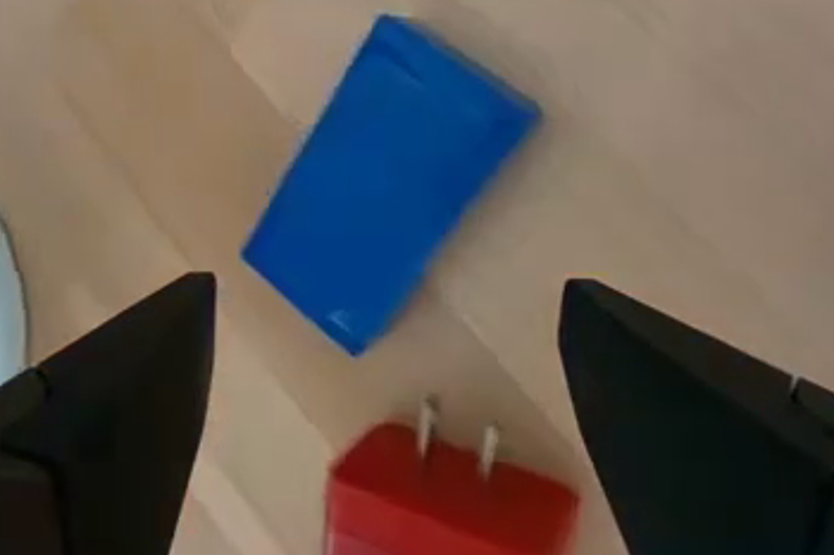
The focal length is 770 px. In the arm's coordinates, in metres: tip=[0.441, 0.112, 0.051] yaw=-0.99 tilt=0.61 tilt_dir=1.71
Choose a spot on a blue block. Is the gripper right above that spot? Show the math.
Blue block: at (420, 127)
Spot straight below the gripper: (512, 244)
Gap right in the picture ~ -0.012 m
Gap up in the picture ~ 0.025 m
Picture right, in the arm's axes = (cos(yaw), sin(yaw)) = (cos(-0.99), sin(-0.99)) = (0.549, -0.836)
Picture up, in the arm's axes = (-sin(yaw), cos(yaw)) = (0.836, 0.549)
Move = gap right * picture right + gap up * picture up = -0.012 * (0.549, -0.836) + 0.025 * (0.836, 0.549) = (0.014, 0.024) m
Goal = tip + move = (0.441, 0.112) + (0.014, 0.024) = (0.455, 0.136) m
Length of the move = sqrt(0.014**2 + 0.024**2) = 0.028 m
Lined up (within 0.02 m)? 0.028 >= 0.02, so no
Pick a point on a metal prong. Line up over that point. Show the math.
Metal prong: at (489, 432)
Spot straight below the gripper: (512, 244)
Gap right in the picture ~ -0.003 m
Gap up in the picture ~ -0.039 m
Picture right, in the arm's axes = (cos(yaw), sin(yaw)) = (cos(-0.99), sin(-0.99)) = (0.549, -0.836)
Picture up, in the arm's axes = (-sin(yaw), cos(yaw)) = (0.836, 0.549)
Move = gap right * picture right + gap up * picture up = -0.003 * (0.549, -0.836) + (-0.039) * (0.836, 0.549) = (-0.034, -0.019) m
Goal = tip + move = (0.441, 0.112) + (-0.034, -0.019) = (0.407, 0.093) m
Length of the move = sqrt((-0.034)**2 + (-0.019)**2) = 0.039 m
Lined up before moving (within 0.02 m)? 0.039 >= 0.02, so no
